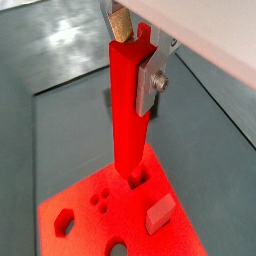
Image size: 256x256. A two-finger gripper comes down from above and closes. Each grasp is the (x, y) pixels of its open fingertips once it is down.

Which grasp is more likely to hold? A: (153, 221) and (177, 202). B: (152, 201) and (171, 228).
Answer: B

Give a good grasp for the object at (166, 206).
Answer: [[151, 202], [166, 232]]

